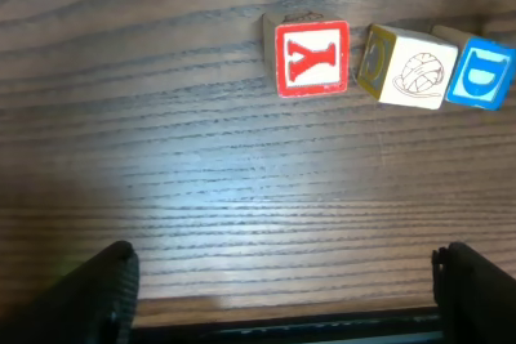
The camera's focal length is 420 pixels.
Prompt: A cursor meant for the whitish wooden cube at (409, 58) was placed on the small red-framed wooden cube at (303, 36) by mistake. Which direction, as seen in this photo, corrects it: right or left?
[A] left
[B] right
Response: [B]

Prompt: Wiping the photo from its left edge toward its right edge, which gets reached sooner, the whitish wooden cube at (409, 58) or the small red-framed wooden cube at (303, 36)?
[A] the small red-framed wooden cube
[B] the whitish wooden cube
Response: [A]

